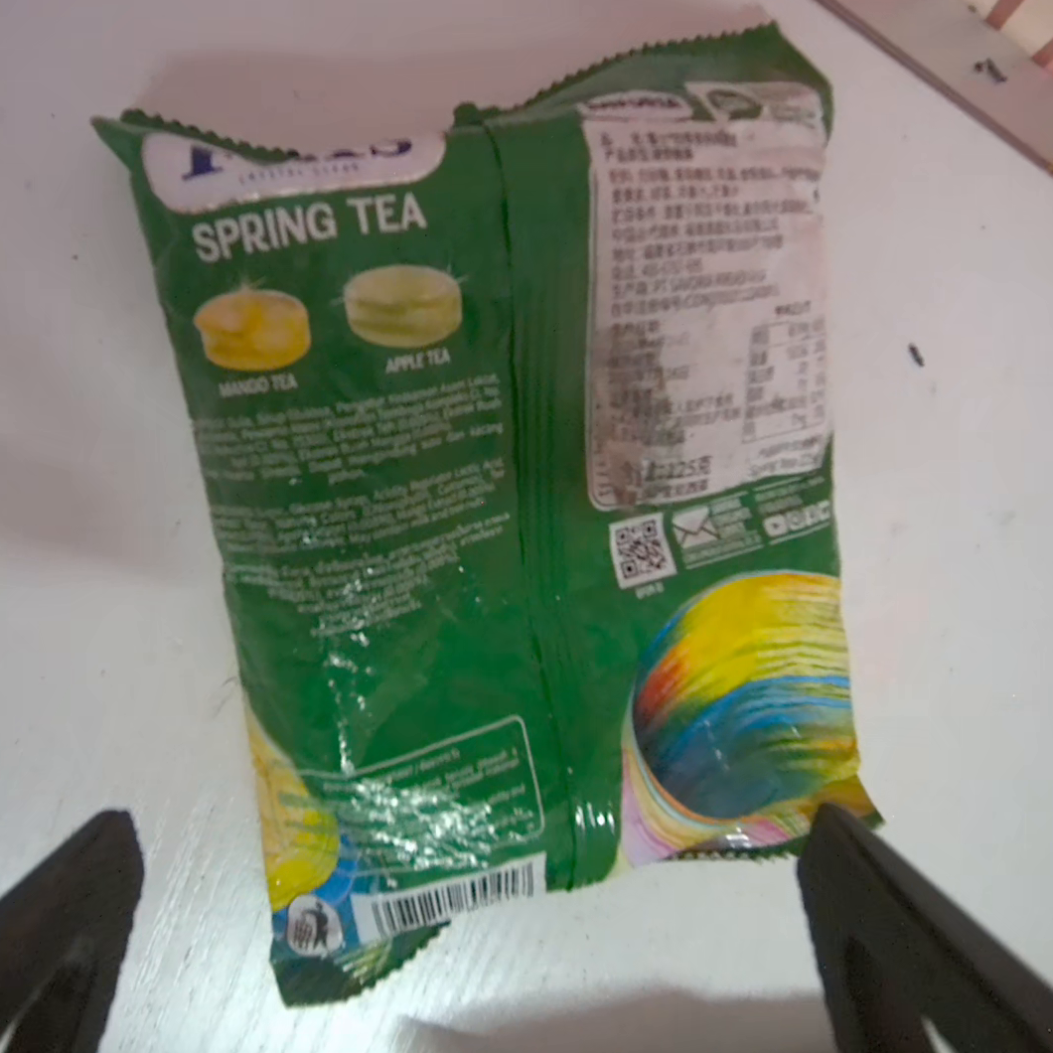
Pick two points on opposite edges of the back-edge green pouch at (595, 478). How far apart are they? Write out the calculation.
Physical span ≈ 11.9 cm
Opposite edges: (222, 557), (831, 429)
Span in the image = √((831 − 222)² + (557 − 429)²) = 622 px
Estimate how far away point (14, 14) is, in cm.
11.4
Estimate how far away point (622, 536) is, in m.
0.122
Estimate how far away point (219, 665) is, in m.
0.132
